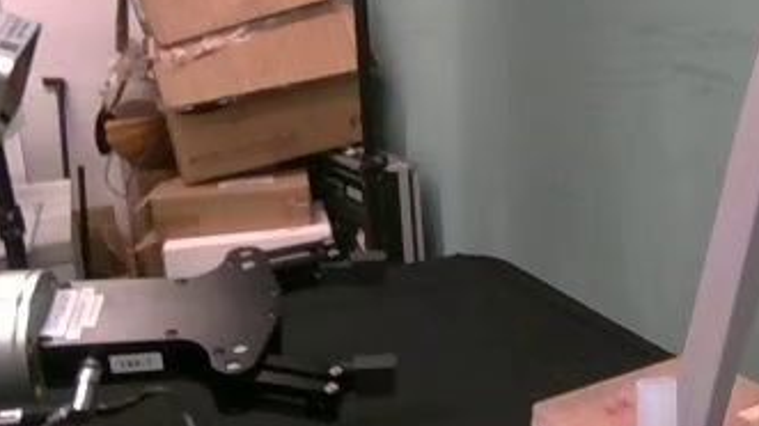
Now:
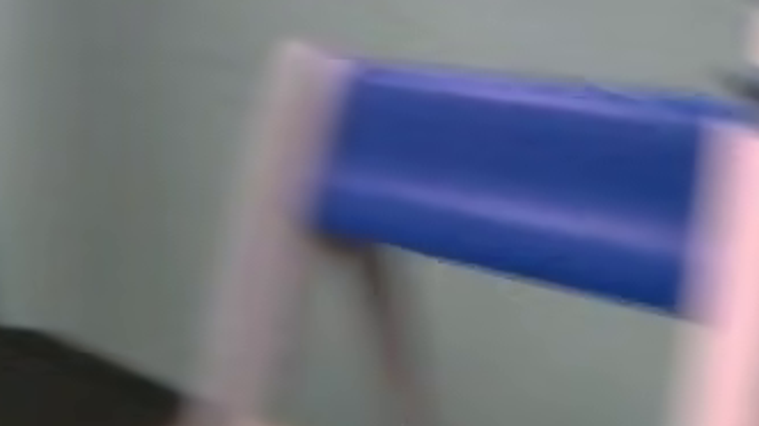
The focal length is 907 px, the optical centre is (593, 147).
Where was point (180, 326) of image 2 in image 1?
[607, 270]
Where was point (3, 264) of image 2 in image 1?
[462, 205]
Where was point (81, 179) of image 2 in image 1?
[526, 133]
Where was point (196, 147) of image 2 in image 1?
[626, 104]
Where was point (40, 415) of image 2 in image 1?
[511, 331]
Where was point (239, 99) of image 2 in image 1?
[668, 58]
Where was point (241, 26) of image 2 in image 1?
out of view
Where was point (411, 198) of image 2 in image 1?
out of view
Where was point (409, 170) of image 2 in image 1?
out of view
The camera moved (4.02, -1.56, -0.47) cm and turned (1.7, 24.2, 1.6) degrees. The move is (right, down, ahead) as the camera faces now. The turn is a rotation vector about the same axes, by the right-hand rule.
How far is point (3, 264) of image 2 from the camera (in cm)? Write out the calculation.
Same point in image 1: (462, 205)
Lens distortion: too large to triangulate
Depth by eye ≈ 142.4 cm
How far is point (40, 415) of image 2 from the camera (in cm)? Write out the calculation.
Same point in image 1: (511, 331)
Lens distortion: too large to triangulate
Depth by eye ≈ 61.4 cm
